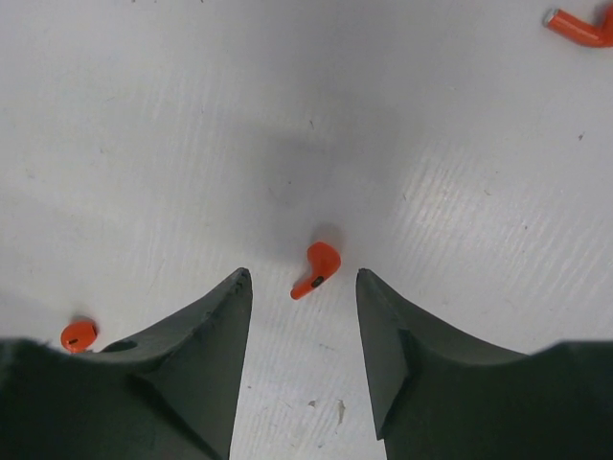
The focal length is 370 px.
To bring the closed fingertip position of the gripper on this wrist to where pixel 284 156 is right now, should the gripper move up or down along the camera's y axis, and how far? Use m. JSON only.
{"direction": "up", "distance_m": 0.052}

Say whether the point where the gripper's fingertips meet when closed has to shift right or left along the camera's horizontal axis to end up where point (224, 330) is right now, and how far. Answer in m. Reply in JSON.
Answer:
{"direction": "left", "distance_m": 0.021}

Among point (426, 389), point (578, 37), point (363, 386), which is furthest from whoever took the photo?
point (363, 386)

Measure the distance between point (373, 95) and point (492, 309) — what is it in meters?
0.11

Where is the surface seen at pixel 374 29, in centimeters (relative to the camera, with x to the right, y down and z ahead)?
(2.7, -8.2, 15.0)

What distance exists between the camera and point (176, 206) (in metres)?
0.18

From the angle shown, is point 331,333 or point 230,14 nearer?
point 230,14

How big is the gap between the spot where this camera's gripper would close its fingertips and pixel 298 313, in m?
0.04

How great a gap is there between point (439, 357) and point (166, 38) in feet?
0.54

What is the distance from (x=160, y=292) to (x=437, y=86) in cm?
16.4

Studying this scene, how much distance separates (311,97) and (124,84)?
3.33 inches

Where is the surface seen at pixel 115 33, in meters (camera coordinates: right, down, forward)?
(-0.083, -0.086, 0.160)

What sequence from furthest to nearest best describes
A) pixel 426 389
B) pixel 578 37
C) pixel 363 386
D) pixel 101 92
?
pixel 363 386 → pixel 101 92 → pixel 578 37 → pixel 426 389

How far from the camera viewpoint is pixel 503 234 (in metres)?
0.17

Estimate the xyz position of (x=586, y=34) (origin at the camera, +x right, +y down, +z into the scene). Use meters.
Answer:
(0.105, -0.075, 0.139)

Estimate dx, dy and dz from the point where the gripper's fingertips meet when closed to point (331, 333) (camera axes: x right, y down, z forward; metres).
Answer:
(0.014, 0.033, 0.040)

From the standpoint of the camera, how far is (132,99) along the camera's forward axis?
167mm

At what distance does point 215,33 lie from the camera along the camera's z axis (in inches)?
6.14

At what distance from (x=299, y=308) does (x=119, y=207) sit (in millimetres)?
102

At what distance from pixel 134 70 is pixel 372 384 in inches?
6.33

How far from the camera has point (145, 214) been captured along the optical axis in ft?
0.60

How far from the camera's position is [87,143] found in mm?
175

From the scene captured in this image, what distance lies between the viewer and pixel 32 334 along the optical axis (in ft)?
0.69

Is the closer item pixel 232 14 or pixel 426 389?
pixel 426 389

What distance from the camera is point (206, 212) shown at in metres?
0.18

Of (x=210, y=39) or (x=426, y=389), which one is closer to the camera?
(x=426, y=389)

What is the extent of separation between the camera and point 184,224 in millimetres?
181
